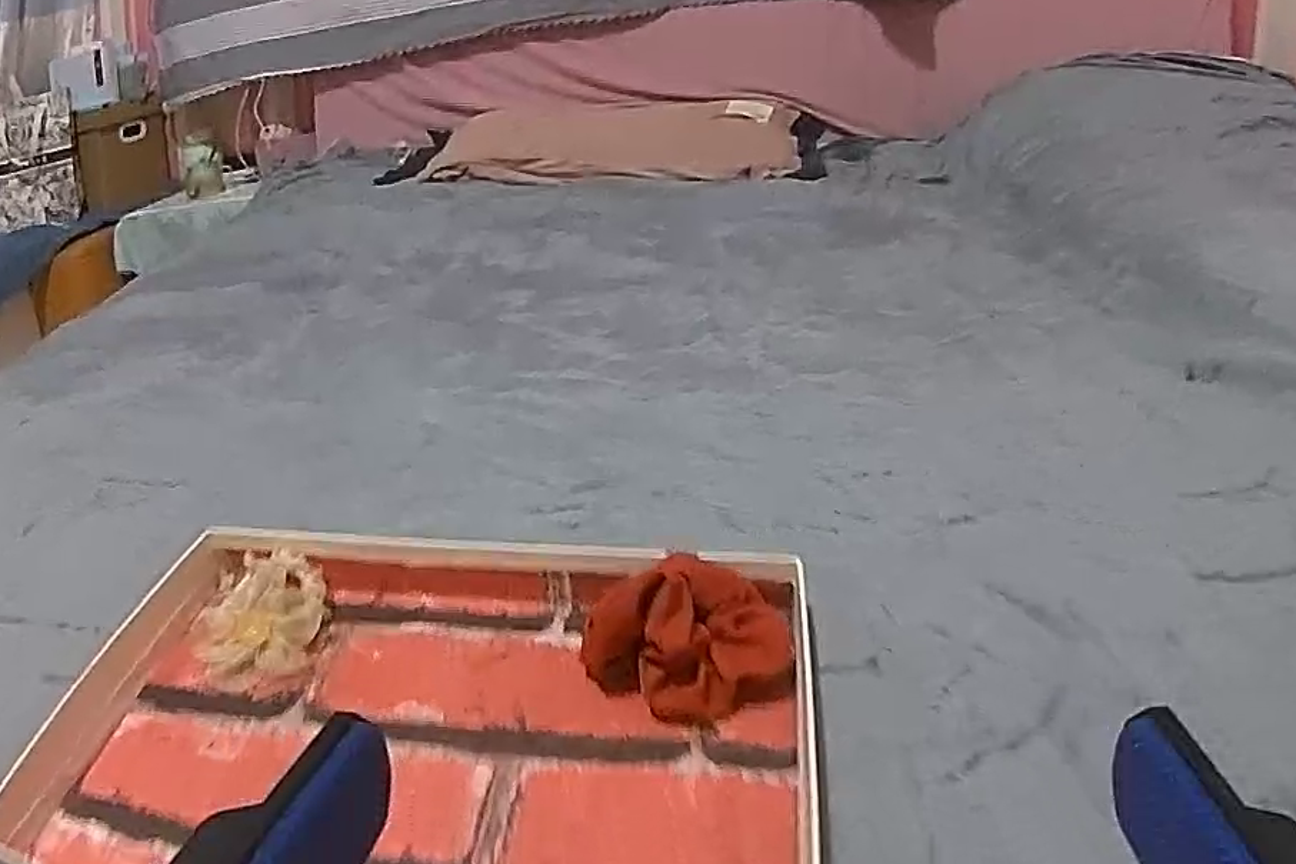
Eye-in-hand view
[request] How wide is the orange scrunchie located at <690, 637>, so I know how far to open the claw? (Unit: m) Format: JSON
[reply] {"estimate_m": 0.084}
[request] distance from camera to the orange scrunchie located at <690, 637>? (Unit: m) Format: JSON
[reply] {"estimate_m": 0.366}
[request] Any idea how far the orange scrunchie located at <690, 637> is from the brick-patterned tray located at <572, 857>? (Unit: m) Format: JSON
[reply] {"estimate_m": 0.105}
